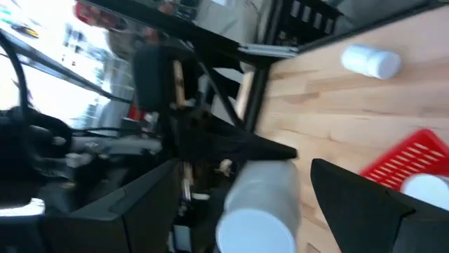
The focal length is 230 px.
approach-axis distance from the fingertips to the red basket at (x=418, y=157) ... 0.120 m
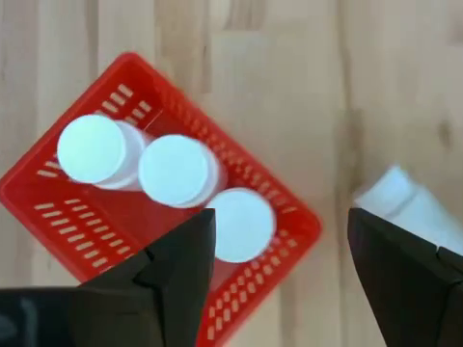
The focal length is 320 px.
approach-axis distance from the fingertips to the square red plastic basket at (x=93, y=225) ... 0.088 m
